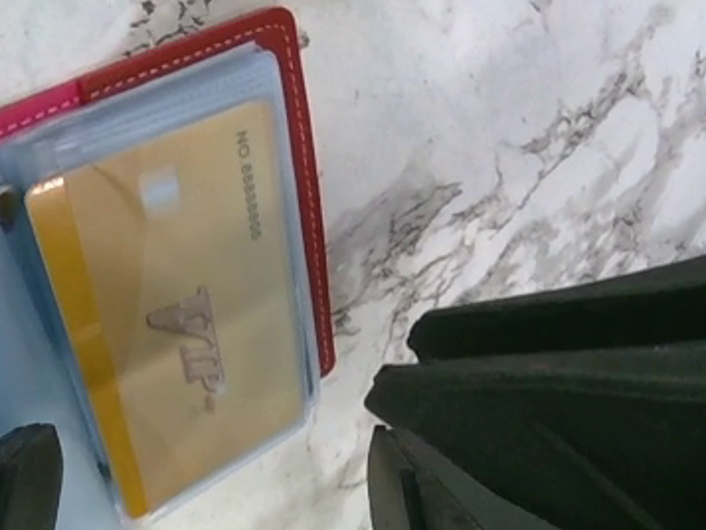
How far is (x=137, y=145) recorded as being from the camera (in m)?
0.15

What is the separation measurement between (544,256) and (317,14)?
0.18 meters

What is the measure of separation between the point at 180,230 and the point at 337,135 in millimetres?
70

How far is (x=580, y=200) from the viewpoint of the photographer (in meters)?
0.36

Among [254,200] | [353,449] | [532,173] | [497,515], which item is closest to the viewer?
[497,515]

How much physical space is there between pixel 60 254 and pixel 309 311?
7.8cm

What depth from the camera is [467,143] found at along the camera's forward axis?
271 millimetres

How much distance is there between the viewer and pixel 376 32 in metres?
0.22

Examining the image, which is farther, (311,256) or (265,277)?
(311,256)

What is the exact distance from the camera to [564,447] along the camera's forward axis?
6.38 inches

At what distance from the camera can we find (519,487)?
0.17m

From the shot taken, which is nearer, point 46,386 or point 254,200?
point 46,386

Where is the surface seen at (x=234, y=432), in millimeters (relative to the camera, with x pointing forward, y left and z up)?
(190, 30, -42)

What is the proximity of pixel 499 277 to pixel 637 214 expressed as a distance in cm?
13.7

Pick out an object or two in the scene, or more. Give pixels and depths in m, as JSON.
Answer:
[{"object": "gold card", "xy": [173, 319], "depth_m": 0.164}]

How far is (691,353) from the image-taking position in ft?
0.50

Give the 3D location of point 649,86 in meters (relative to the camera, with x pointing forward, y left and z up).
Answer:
(0.381, -0.132, 0.080)

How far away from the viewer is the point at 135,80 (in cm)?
15.8
